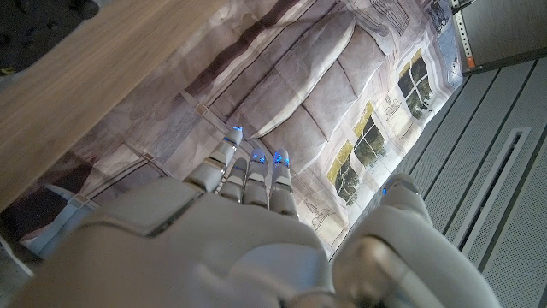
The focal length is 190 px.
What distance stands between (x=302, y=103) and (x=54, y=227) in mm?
654

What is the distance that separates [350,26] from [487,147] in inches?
55.56

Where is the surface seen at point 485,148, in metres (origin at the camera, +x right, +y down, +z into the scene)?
(1.425, -0.077, 1.299)

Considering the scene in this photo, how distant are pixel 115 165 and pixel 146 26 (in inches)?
12.74

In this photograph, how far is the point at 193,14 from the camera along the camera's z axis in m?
0.42

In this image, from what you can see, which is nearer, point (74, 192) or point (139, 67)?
point (139, 67)

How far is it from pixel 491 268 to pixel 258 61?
1414mm

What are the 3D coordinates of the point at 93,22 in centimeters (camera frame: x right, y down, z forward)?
(-23.3, -16.2, 24.1)

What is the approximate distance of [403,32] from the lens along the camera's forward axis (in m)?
0.71

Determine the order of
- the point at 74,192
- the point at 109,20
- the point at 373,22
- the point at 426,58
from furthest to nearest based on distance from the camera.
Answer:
the point at 426,58
the point at 373,22
the point at 74,192
the point at 109,20

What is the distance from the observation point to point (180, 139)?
1.660 ft

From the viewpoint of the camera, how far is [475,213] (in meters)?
1.11

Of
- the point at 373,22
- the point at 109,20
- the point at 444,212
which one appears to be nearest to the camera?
the point at 109,20

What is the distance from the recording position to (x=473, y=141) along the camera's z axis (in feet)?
4.51

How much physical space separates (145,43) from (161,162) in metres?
0.26

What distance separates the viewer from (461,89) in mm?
1687

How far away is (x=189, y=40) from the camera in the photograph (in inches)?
18.97

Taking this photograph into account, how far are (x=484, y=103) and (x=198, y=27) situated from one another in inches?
81.83

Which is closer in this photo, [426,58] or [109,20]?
[109,20]

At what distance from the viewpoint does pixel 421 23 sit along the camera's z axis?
73.8 cm

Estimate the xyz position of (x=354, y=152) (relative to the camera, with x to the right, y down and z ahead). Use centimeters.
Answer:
(30.8, -2.9, 75.7)

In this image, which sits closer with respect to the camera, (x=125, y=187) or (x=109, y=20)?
(x=109, y=20)

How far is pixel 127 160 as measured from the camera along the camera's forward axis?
1.580 feet
